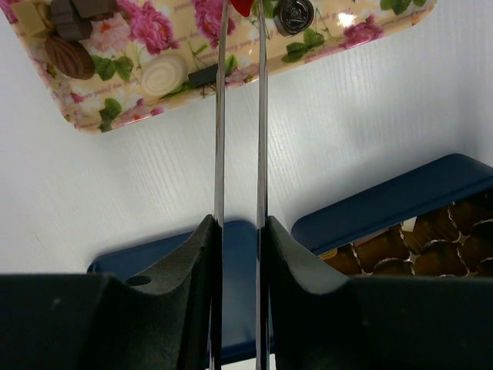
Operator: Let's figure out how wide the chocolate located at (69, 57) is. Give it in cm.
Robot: 2.4 centimeters
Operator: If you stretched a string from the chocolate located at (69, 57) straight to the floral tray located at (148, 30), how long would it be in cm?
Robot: 6.0 centimeters
